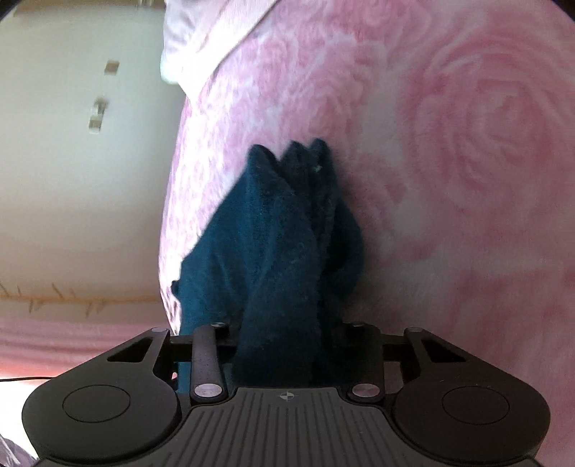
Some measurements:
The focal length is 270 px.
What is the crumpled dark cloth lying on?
The crumpled dark cloth is lying on a pink fabric.

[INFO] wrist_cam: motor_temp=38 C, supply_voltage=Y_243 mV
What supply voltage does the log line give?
Y_243 mV

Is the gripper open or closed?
Open, with its jaws apart

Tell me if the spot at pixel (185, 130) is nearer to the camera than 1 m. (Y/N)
Y

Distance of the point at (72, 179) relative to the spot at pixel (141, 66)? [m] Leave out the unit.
0.84

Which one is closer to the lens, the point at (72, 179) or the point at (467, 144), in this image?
point at (467, 144)

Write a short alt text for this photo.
A black gripper reaches a bunched-up dark teal cloth on wrinkled pink fabric.

